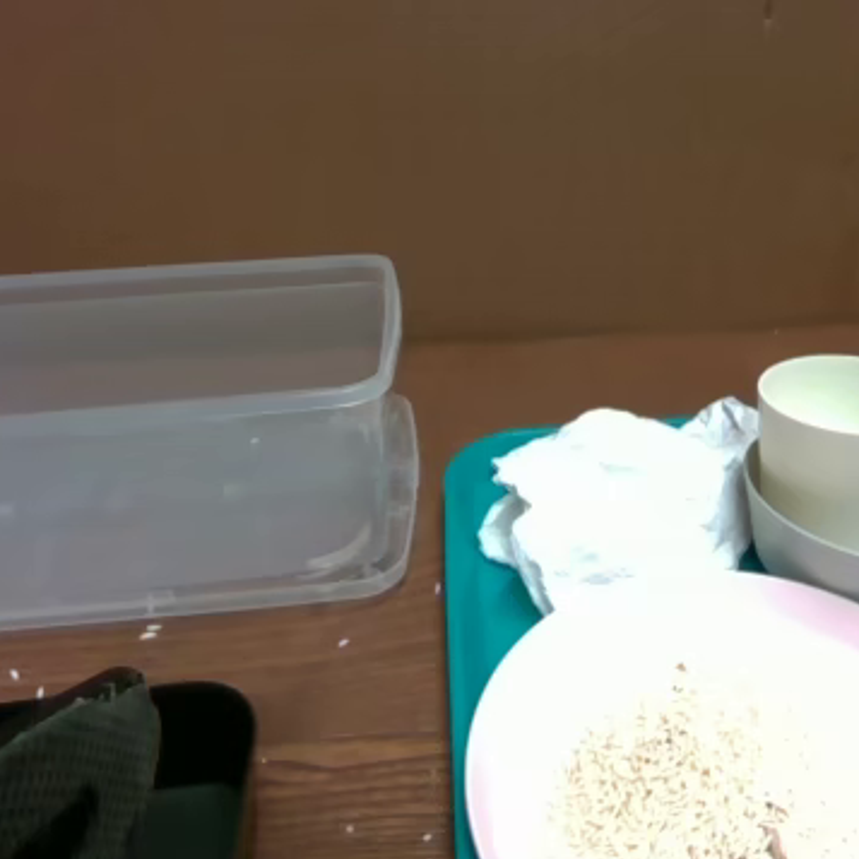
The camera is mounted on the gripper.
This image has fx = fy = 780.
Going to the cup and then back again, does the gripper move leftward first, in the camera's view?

No

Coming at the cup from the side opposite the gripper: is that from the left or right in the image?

Right

